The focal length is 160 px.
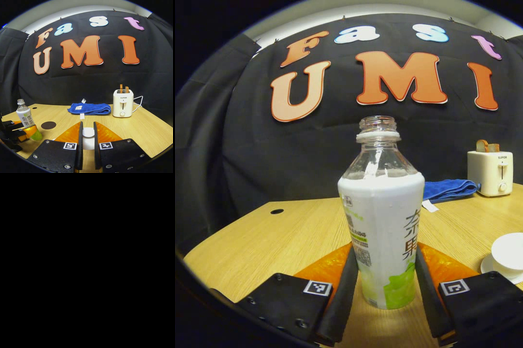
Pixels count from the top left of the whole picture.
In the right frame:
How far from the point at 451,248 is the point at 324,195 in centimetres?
55.1

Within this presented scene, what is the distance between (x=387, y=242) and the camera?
0.085 m

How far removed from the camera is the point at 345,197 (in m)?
0.091

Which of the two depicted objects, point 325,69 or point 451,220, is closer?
point 451,220

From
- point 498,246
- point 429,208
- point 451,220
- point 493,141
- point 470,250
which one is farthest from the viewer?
point 493,141

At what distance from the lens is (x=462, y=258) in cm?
15.7

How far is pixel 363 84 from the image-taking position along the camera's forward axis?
0.529 metres

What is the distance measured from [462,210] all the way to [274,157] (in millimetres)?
753

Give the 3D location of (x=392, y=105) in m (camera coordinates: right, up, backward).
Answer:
(0.154, 0.304, -0.530)

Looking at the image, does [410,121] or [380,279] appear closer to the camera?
[380,279]

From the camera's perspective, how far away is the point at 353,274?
0.317 ft

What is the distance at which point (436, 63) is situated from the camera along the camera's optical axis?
1.440ft

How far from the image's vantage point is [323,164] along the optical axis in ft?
2.067

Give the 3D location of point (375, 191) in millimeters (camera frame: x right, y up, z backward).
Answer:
(14, -10, -79)

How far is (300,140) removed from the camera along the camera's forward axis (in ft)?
2.026

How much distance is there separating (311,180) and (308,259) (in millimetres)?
447

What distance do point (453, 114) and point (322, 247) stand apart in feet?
2.237

